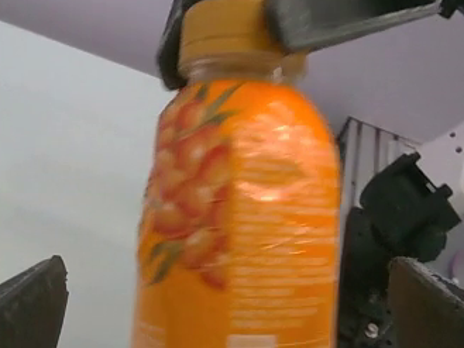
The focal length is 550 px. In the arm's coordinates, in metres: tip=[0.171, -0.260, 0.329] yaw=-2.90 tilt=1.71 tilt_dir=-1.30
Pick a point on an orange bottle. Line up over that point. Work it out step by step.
Orange bottle: pixel (237, 257)
Where the gripper would land: (225, 273)
Offset right in the picture: about 0.001 m
Offset up in the picture: about 0.001 m
Picture right, in the arm's axes = (cos(yaw), sin(yaw)) = (cos(-2.90), sin(-2.90)) = (-0.971, -0.239)
Picture up, in the arm's axes = (-sin(yaw), cos(yaw)) = (0.239, -0.971)
Move = offset right * picture right + offset up * picture up = 0.001 * (-0.971, -0.239) + 0.001 * (0.239, -0.971) = (-0.001, -0.001) m
Target = tip + move = (0.171, -0.260) + (-0.001, -0.001) = (0.170, -0.261) m
Distance to move = sqrt((-0.001)^2 + (-0.001)^2) = 0.001 m
Lined up already (within 0.02 m)? 0.001 < 0.02, so yes
